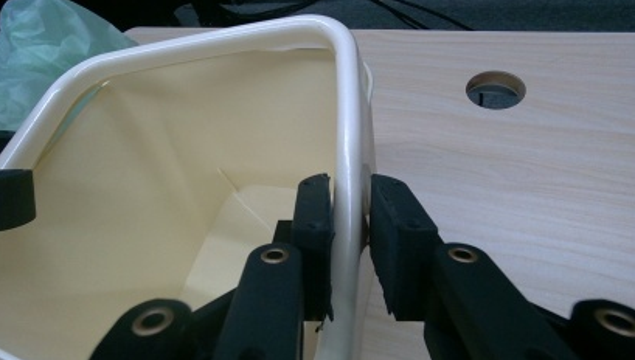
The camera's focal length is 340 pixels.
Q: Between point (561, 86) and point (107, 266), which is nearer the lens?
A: Point (107, 266).
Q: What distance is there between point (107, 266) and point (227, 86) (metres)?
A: ~0.127 m.
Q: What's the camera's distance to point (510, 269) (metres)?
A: ~0.223 m.
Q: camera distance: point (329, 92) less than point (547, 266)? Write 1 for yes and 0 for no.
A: 1
